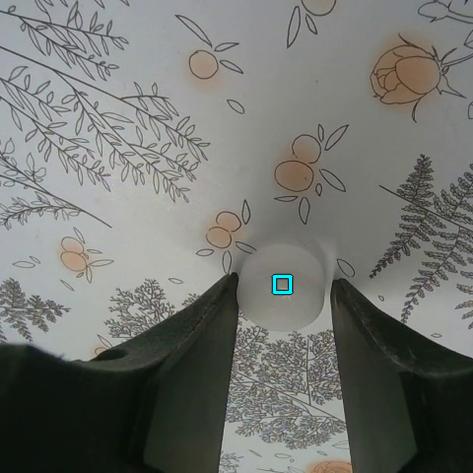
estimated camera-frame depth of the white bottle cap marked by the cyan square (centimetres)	14
